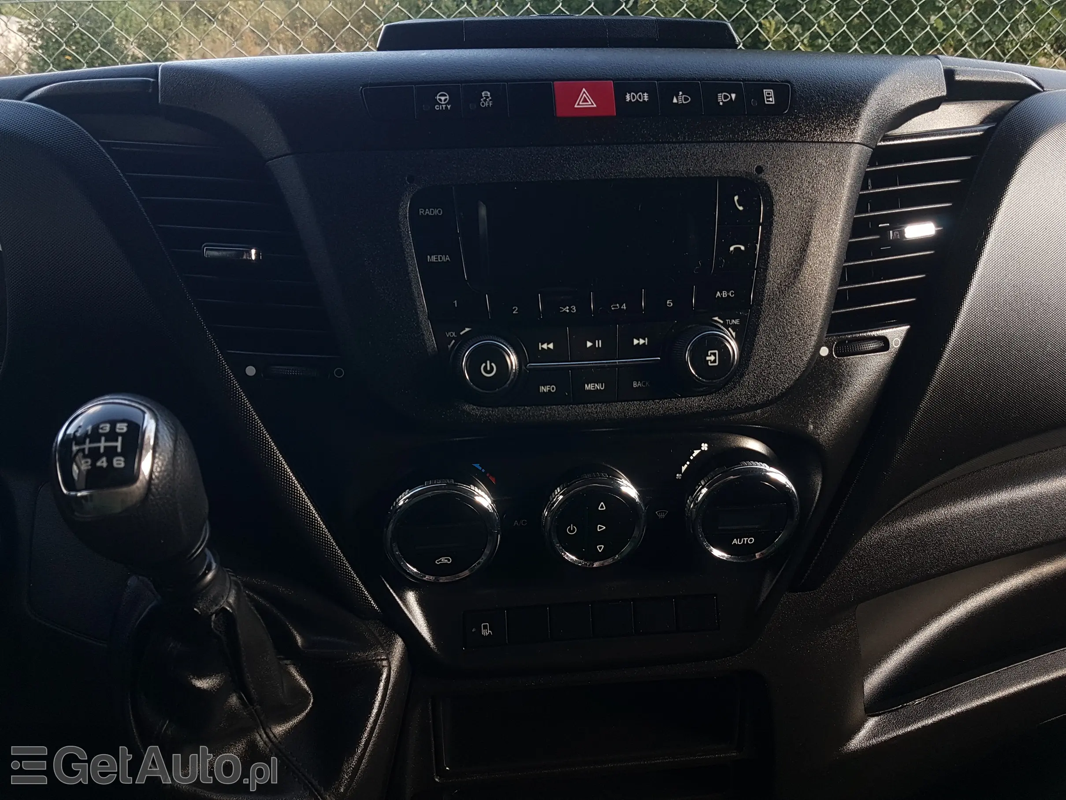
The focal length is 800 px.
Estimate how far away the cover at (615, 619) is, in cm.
49.8
